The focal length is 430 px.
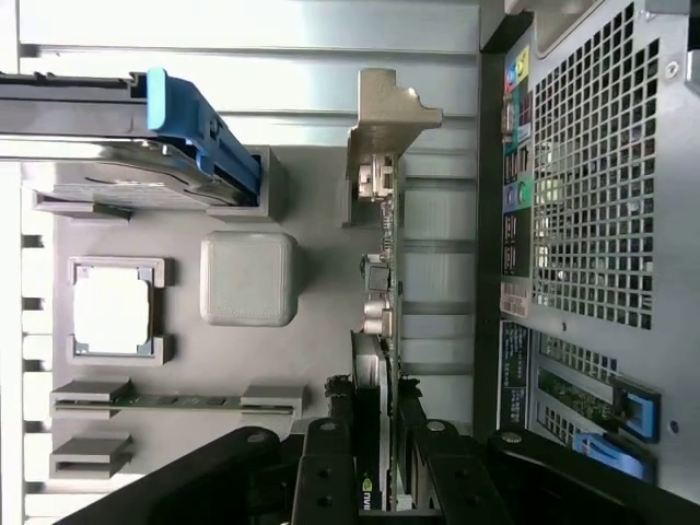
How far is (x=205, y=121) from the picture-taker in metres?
0.131

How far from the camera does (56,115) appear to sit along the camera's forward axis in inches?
4.67

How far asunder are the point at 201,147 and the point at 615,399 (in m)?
0.162

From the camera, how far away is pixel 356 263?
0.271 metres

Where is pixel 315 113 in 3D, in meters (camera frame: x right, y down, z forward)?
(-0.021, -0.098, 0.273)

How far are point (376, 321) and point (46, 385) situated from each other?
24.8cm

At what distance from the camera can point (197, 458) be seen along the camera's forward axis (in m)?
0.091

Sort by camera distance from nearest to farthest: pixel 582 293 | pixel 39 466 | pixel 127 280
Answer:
1. pixel 582 293
2. pixel 127 280
3. pixel 39 466

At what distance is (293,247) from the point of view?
0.134 meters

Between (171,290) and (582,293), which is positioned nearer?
(582,293)

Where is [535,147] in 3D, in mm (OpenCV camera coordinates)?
(95, -61, 217)

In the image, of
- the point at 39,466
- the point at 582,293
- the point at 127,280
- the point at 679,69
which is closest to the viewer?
the point at 679,69

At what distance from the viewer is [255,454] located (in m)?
0.094

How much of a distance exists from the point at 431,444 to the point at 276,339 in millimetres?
183

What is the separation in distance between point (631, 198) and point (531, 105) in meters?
0.099

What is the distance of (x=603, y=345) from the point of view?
159 mm

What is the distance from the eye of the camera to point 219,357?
26.9cm

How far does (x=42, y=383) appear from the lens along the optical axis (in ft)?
0.907

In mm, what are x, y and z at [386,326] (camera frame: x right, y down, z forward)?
(13, 20, 147)

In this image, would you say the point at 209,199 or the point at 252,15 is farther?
the point at 252,15

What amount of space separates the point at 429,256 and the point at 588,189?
11.7 centimetres

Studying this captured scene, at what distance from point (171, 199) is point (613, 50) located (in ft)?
0.645

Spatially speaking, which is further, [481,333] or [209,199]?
[481,333]
